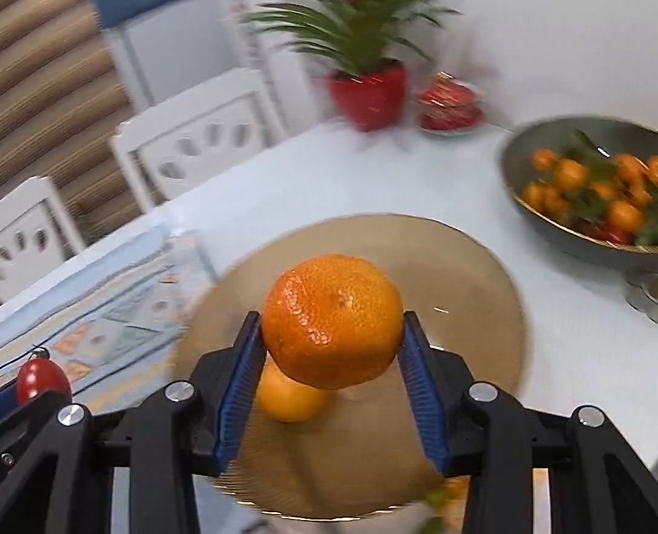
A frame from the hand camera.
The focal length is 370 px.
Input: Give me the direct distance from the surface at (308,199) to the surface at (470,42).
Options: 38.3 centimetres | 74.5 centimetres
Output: 38.3 centimetres
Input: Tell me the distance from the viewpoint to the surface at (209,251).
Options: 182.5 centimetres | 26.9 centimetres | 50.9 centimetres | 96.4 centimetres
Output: 50.9 centimetres
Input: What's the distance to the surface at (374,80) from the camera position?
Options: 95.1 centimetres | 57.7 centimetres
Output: 57.7 centimetres
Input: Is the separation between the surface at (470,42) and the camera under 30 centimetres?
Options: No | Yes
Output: No
